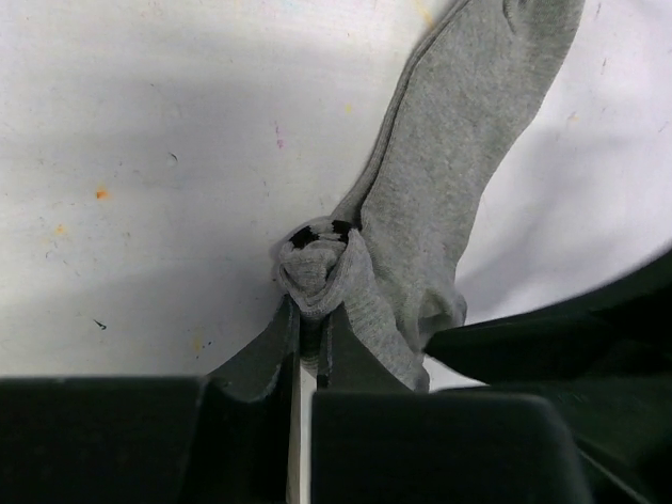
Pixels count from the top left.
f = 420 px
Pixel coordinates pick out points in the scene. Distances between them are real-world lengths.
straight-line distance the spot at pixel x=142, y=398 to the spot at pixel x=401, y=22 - 170 mm
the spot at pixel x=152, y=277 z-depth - 128 mm
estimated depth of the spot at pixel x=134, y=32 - 110 mm
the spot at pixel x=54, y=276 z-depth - 112 mm
